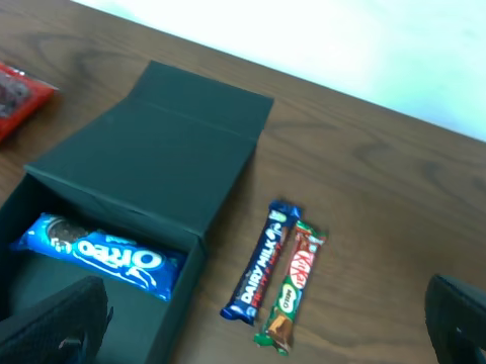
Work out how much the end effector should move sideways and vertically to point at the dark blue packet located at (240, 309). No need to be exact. left by 1 inch, down by 8 inches
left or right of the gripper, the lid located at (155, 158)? left
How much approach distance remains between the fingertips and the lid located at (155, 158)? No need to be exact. 11 inches
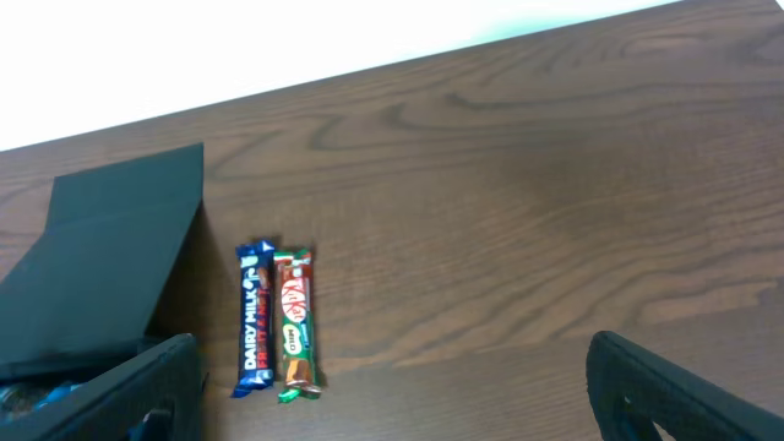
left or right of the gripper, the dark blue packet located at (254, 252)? left
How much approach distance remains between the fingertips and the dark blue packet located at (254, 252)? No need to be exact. 11 inches
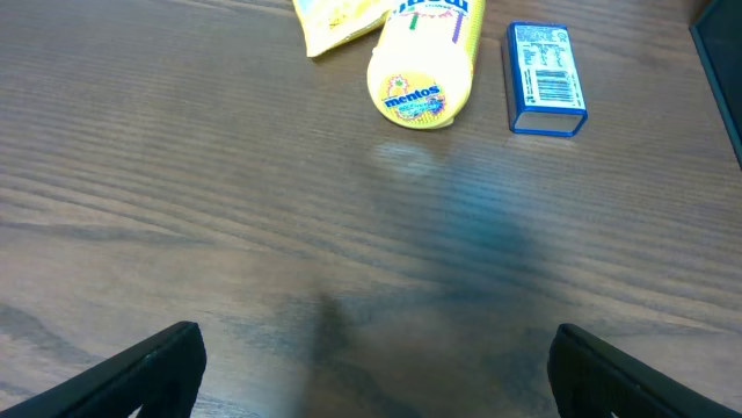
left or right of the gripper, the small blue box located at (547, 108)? right
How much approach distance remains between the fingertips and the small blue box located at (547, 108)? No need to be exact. 6 inches
